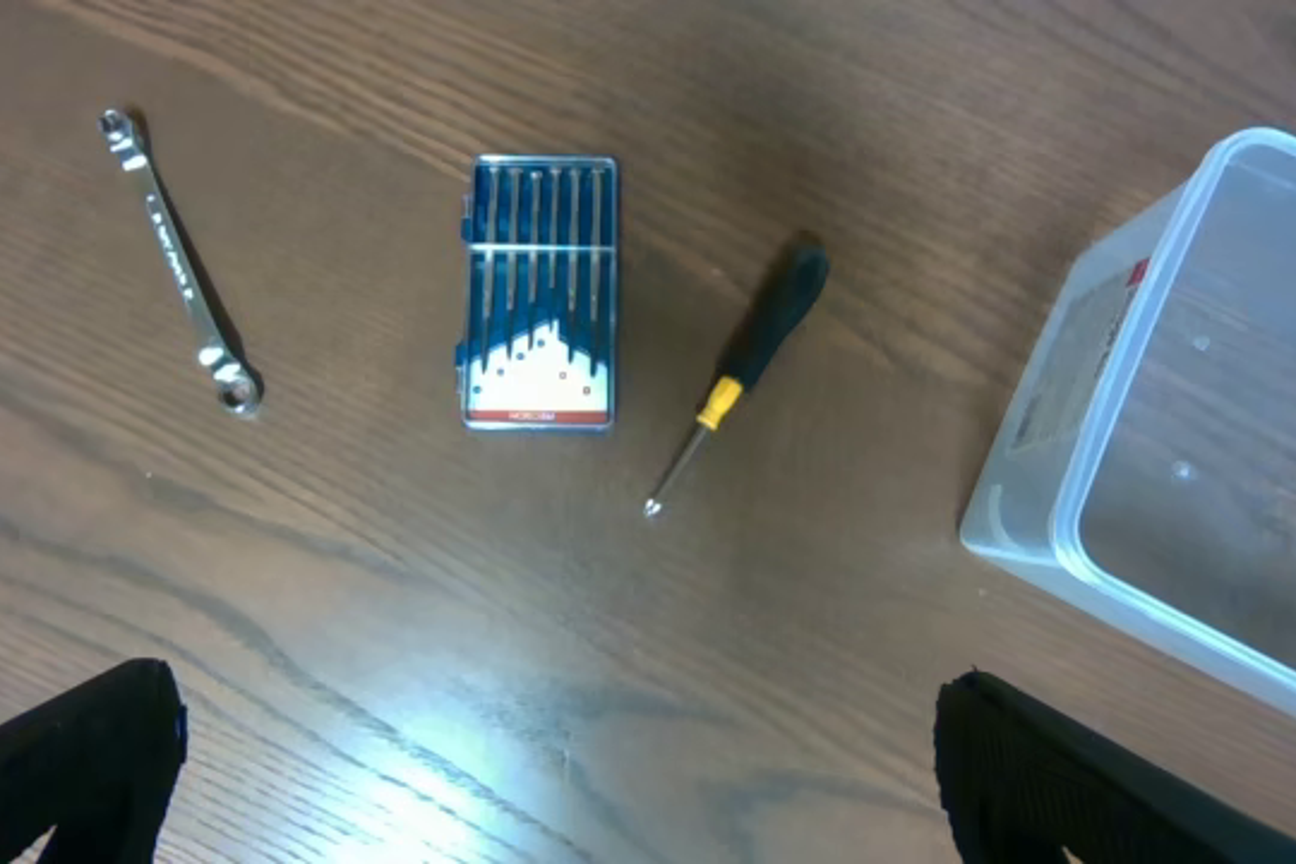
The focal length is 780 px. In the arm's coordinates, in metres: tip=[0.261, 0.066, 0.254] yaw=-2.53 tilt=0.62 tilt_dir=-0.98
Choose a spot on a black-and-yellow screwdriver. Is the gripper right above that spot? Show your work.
Black-and-yellow screwdriver: pixel (800, 277)
Going straight down, the gripper lands at: (551, 600)
Gap right in the picture ≈ 0.119 m
Gap up in the picture ≈ 0.154 m
Picture right, in the arm's axes = (cos(yaw), sin(yaw)) = (cos(-2.53), sin(-2.53)) = (-0.819, -0.574)
Picture up, in the arm's axes = (-sin(yaw), cos(yaw)) = (0.574, -0.819)
Move = gap right × picture right + gap up × picture up = 0.119 × (-0.819, -0.574) + 0.154 × (0.574, -0.819) = (-0.009, -0.194) m
Goal = tip + move = (0.261, 0.066) + (-0.009, -0.194) = (0.252, -0.128) m
Distance to move = √((-0.009)² + (-0.194)²) = 0.194 m
Lined up (within 0.02 m)? 0.194 ≥ 0.02, so no
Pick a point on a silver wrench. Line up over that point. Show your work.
Silver wrench: pixel (238, 387)
Going straight down, the gripper lands at: (551, 600)
Gap right in the picture ≈ -0.150 m
Gap up in the picture ≈ 0.098 m
Picture right, in the arm's axes = (cos(yaw), sin(yaw)) = (cos(-2.53), sin(-2.53)) = (-0.819, -0.574)
Picture up, in the arm's axes = (-sin(yaw), cos(yaw)) = (0.574, -0.819)
Move = gap right × picture right + gap up × picture up = -0.150 × (-0.819, -0.574) + 0.098 × (0.574, -0.819) = (0.179, 0.006) m
Goal = tip + move = (0.261, 0.066) + (0.179, 0.006) = (0.440, 0.072) m
Distance to move = √(0.179² + 0.006²) = 0.179 m
Lined up before the move (within 0.02 m)? 0.179 ≥ 0.02, so no
